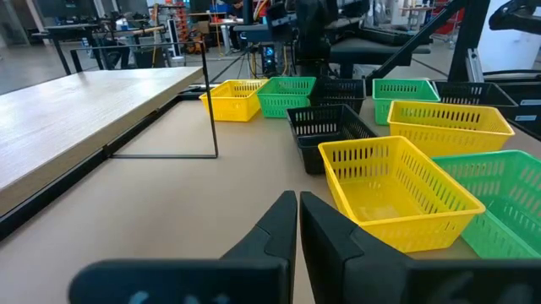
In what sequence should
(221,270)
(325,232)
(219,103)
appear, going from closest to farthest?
(221,270) < (325,232) < (219,103)

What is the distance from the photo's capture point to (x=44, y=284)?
24.4cm

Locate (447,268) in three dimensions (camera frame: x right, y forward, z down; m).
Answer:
(0.022, 0.034, 0.014)

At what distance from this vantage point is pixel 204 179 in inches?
13.88

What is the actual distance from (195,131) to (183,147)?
0.051 m

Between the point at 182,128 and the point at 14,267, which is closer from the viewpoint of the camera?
the point at 14,267

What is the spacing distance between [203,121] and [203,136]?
0.189 feet

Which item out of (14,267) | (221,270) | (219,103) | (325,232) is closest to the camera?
(221,270)

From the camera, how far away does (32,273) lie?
0.834ft

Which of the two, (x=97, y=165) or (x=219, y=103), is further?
(x=219, y=103)

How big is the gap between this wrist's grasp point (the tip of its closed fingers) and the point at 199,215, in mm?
209

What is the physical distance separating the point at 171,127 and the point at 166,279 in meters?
0.490

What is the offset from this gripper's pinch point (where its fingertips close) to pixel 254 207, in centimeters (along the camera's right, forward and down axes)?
(-3.0, 18.7, 3.8)

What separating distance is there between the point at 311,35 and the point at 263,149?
38.3cm

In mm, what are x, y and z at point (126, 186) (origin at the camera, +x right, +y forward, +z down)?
(-191, 355, 42)

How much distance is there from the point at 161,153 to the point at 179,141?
1.50 inches

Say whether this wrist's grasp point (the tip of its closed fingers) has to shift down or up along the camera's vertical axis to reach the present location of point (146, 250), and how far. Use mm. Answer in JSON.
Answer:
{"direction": "down", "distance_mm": 75}

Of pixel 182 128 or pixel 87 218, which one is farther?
pixel 182 128

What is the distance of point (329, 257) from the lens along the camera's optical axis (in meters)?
0.068

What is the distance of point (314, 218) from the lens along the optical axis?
3.16 inches

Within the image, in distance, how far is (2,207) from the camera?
341mm

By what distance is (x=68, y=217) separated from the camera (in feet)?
1.033

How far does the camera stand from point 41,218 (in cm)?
31.8

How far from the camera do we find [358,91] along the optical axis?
579mm

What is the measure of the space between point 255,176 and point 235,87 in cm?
38.0

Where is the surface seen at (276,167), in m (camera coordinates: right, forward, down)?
(0.005, 0.362, 0.017)

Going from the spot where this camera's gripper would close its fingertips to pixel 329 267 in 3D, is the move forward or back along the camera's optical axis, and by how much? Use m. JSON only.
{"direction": "back", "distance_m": 0.042}
